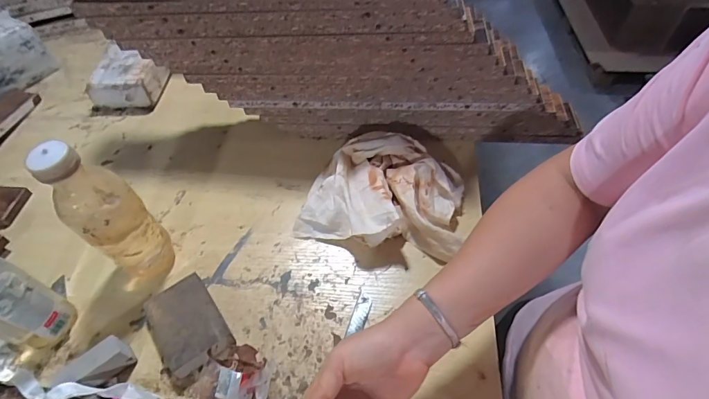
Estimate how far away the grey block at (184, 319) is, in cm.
47.1
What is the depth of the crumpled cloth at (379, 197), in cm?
55.9
